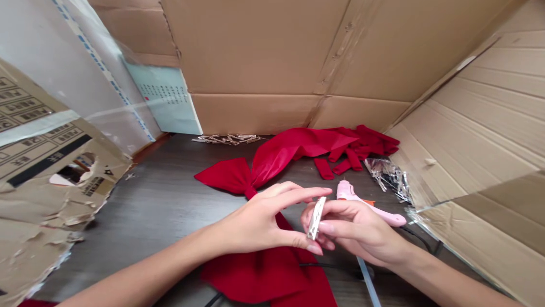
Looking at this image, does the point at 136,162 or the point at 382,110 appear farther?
the point at 382,110

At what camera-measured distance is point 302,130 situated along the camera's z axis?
44.2 centimetres

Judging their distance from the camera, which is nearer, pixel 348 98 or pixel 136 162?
pixel 136 162

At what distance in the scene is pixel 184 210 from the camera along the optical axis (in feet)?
0.848

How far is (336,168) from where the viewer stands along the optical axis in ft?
1.352

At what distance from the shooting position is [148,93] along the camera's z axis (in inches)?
15.54

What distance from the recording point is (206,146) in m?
0.439

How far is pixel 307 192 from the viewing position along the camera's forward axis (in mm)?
178

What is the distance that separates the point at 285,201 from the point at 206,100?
0.368 metres

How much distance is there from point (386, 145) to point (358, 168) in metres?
0.139

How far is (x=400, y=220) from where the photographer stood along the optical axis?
286 mm

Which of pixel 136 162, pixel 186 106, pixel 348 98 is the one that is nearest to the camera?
pixel 136 162

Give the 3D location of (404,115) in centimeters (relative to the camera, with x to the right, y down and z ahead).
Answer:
(38.3, -14.5, 51.3)

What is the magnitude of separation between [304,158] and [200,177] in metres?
0.286

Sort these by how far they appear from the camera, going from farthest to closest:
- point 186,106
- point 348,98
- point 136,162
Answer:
point 348,98 > point 186,106 > point 136,162

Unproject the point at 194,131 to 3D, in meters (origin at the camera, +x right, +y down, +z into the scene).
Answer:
(-0.251, -0.096, 0.483)

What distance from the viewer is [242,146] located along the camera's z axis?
470 mm

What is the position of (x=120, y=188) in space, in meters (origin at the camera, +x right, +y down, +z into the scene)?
(-0.308, 0.093, 0.281)

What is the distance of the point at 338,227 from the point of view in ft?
0.534

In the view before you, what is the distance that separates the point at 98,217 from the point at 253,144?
1.290 ft

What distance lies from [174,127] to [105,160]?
237mm

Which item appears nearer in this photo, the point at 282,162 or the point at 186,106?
the point at 282,162

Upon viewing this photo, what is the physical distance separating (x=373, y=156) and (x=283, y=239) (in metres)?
0.488
